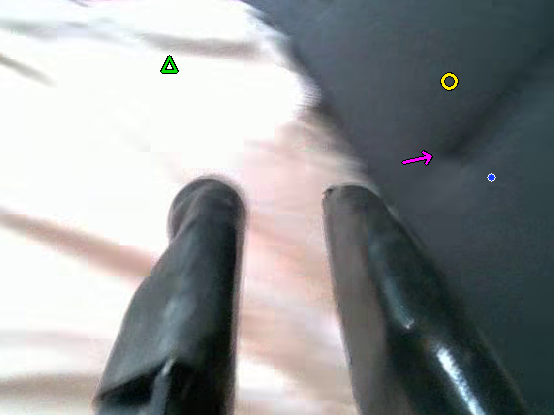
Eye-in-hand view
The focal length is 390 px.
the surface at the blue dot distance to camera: 11 inches
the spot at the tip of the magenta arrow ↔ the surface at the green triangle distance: 10 inches
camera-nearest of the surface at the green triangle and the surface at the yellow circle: the surface at the yellow circle
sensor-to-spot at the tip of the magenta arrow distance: 13 inches
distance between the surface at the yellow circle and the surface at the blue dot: 3 inches
